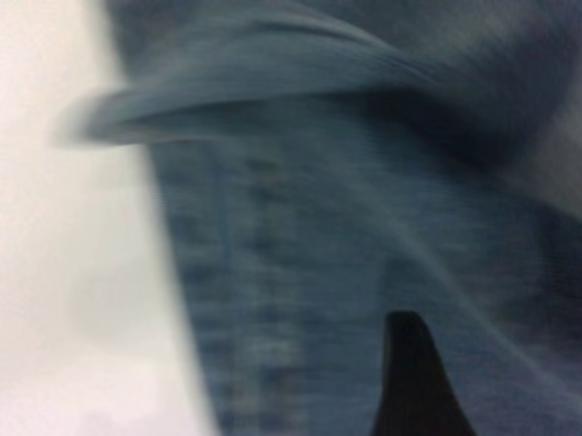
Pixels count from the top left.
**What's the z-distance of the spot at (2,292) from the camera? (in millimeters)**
143 millimetres

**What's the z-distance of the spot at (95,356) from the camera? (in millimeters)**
140 millimetres

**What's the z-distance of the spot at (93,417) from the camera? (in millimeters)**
139 millimetres

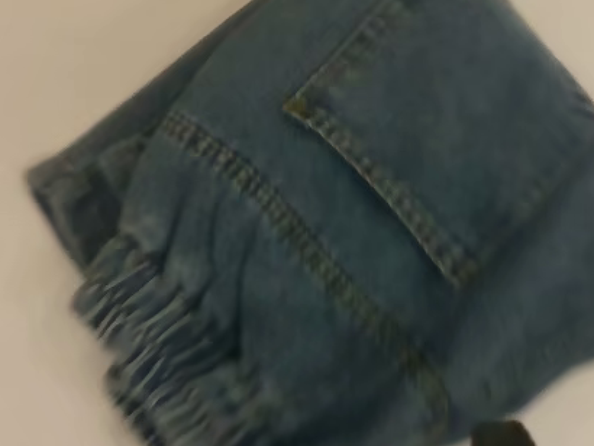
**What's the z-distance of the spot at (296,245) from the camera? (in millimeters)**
379 millimetres

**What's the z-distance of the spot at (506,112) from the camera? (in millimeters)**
392 millimetres

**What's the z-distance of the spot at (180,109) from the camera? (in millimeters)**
401 millimetres

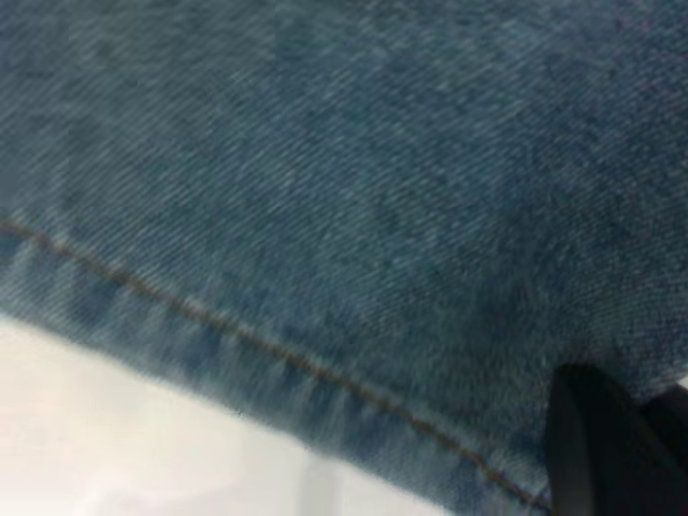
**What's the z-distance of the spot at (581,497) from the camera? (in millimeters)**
87 millimetres

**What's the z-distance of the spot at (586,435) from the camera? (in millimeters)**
100 millimetres

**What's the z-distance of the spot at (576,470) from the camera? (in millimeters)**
93 millimetres

